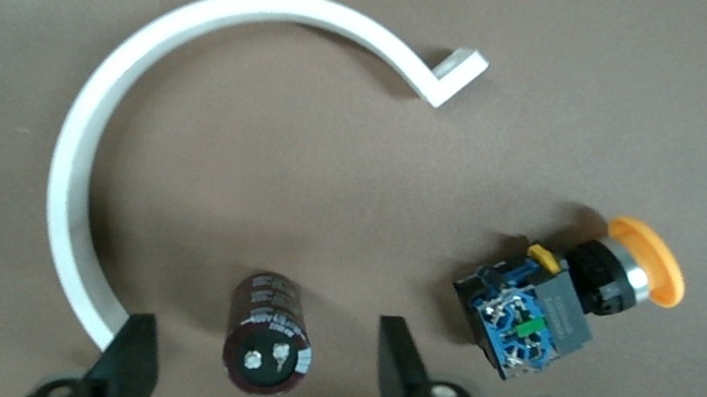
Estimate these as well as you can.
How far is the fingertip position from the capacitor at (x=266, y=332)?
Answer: 12 millimeters
